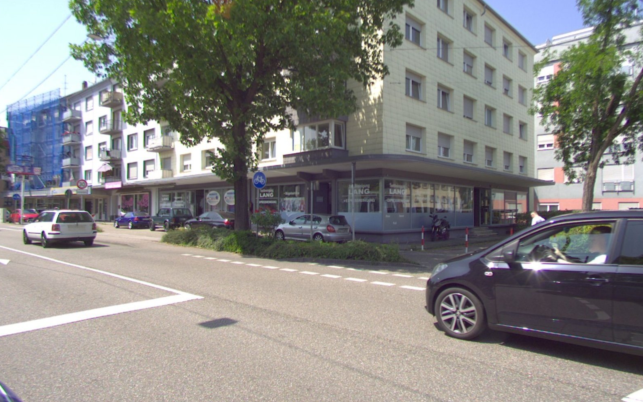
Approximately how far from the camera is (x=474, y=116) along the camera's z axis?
2705 cm

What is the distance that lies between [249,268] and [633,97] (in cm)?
2061

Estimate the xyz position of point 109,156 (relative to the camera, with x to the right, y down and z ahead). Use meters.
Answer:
(-22.71, -4.66, 44.14)

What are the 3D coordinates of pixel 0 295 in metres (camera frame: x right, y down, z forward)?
(-5.90, 1.68, 7.62)

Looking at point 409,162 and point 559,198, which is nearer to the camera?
point 409,162

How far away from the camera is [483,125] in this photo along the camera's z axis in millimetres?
27616

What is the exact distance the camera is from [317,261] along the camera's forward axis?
1234 centimetres

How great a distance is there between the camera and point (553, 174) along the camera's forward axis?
141 feet

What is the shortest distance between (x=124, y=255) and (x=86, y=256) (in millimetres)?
1260

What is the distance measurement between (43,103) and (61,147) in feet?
20.0

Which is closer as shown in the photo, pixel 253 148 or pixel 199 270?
pixel 199 270

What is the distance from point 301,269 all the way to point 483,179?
663 inches

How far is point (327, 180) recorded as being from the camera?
21.0 meters

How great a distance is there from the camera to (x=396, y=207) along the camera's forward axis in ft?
68.8

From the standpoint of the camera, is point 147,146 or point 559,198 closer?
point 147,146

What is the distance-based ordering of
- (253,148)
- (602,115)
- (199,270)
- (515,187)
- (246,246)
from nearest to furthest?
(199,270) < (246,246) < (253,148) < (602,115) < (515,187)

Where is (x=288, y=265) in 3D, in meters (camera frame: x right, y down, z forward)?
(-1.01, 1.91, 12.48)

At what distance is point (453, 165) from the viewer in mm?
24285

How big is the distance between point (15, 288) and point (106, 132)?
42.4m

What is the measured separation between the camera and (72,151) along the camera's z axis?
52490mm

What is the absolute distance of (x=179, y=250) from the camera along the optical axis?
1666 centimetres

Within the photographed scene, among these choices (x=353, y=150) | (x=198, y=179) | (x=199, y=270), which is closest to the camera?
(x=199, y=270)

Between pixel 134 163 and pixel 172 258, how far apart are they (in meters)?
30.2
